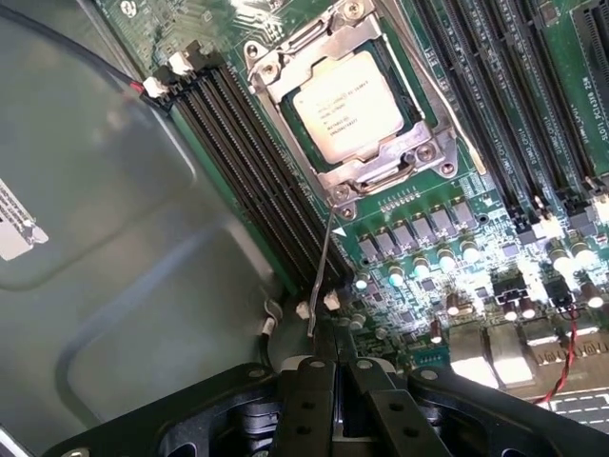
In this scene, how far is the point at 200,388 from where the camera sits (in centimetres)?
9.4

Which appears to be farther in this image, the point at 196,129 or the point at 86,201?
the point at 196,129

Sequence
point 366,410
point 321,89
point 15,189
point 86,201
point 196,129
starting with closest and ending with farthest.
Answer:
point 366,410, point 15,189, point 86,201, point 321,89, point 196,129

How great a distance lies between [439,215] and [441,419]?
111mm

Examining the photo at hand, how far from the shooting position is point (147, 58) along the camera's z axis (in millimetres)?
202

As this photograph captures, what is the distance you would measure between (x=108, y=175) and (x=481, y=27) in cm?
17.2

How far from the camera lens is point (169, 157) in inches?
8.10

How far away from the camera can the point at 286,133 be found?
19.7 centimetres

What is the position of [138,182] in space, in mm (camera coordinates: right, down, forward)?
(-81, -25, 182)

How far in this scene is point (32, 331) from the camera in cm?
12.3

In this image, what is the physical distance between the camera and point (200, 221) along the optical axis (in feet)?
0.683

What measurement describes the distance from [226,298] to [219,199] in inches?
2.38

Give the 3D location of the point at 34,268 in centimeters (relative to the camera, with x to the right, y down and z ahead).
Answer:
(-9.4, 1.2, 12.9)

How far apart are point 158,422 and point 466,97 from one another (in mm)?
166

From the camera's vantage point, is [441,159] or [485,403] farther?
[441,159]

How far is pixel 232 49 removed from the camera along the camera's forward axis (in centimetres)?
18.7

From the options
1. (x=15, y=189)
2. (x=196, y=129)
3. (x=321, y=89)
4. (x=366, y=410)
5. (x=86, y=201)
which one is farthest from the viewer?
(x=196, y=129)

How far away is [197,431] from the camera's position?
0.086 metres

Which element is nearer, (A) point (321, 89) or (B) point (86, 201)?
(B) point (86, 201)

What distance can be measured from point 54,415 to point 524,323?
8.65 inches

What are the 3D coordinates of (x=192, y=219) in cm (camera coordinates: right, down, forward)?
(-6.1, -0.7, 20.4)

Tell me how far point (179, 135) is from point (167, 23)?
5.7 centimetres

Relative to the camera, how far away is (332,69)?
0.559ft
